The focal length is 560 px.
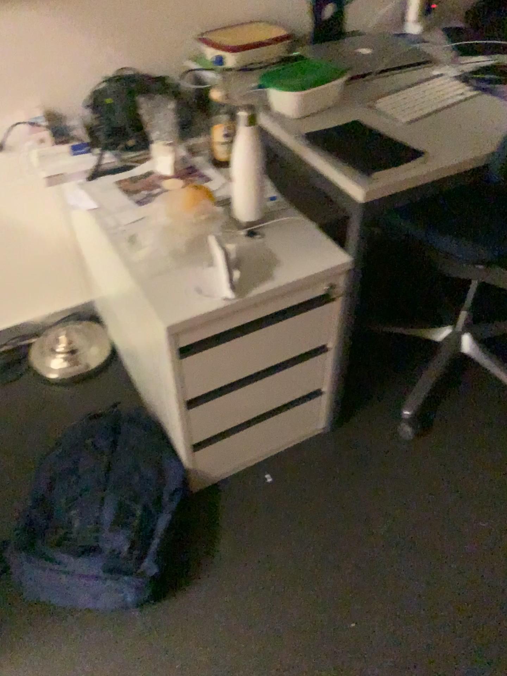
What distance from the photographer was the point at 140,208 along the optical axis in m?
1.30

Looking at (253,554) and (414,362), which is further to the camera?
(414,362)

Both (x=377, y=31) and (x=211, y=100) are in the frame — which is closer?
(x=211, y=100)

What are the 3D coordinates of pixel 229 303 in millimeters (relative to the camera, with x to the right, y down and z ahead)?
(-43, -52, 1083)

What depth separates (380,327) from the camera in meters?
1.84

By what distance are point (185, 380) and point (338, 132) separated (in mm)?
675

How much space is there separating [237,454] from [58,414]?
58cm

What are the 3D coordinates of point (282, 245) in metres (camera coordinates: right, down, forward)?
(0.06, -0.18, 1.20)

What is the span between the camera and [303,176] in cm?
208

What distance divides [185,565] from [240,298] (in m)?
0.67

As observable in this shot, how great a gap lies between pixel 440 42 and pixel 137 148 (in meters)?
0.96

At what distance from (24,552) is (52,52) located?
1.20 m

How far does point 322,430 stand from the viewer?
5.14 ft

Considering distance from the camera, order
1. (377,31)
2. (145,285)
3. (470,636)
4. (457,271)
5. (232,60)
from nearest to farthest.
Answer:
1. (145,285)
2. (470,636)
3. (232,60)
4. (457,271)
5. (377,31)

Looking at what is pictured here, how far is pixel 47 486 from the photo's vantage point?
1376 mm

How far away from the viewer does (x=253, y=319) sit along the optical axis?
3.78 feet

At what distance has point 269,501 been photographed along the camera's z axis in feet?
4.74

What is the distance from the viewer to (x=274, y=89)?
1.35 meters

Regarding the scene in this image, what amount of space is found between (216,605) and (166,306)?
694 millimetres

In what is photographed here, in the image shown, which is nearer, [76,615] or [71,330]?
[76,615]

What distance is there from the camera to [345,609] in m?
1.25

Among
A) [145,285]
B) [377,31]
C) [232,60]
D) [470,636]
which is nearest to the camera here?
[145,285]

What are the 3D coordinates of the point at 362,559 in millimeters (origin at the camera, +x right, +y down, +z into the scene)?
(257, 539, 1329)
